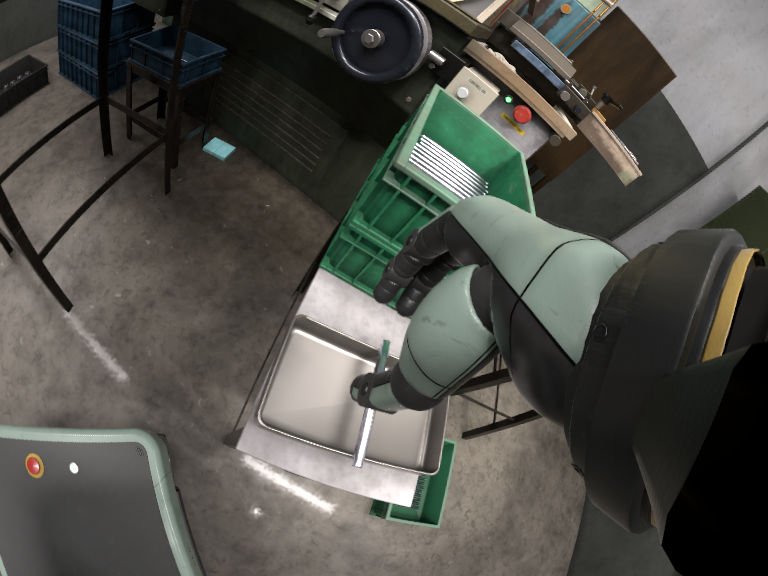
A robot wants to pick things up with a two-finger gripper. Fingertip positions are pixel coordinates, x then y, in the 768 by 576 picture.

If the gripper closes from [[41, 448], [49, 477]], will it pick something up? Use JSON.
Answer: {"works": false, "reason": "misses"}

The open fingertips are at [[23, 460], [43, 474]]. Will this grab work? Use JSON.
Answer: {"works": true}

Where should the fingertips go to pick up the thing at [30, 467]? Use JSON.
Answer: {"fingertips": [[27, 445], [42, 485]]}

